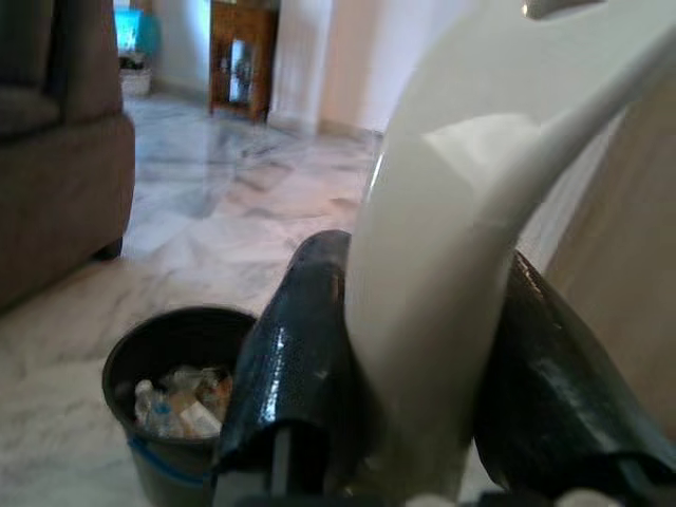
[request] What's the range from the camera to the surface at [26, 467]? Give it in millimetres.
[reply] Approximately 796 mm.
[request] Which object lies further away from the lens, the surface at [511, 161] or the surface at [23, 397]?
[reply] The surface at [23, 397].
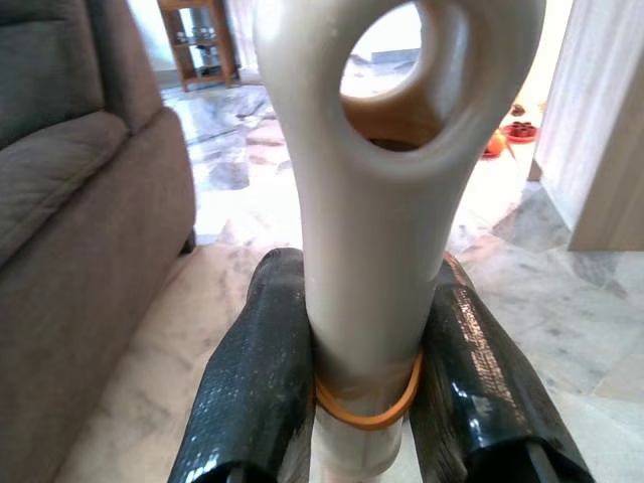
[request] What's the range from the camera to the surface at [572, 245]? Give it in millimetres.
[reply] Approximately 1104 mm.
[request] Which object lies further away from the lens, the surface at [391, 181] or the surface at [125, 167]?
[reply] The surface at [125, 167].
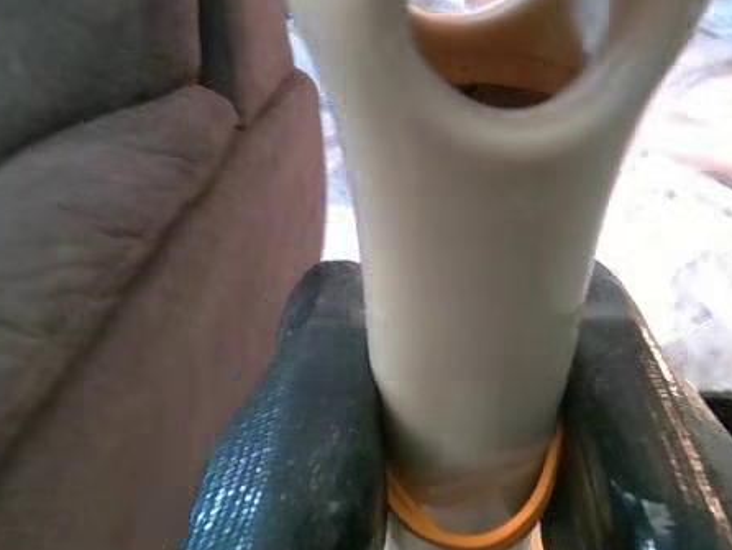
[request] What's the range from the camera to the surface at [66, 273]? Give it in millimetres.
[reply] Approximately 525 mm.
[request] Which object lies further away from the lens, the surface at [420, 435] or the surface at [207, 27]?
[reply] The surface at [207, 27].
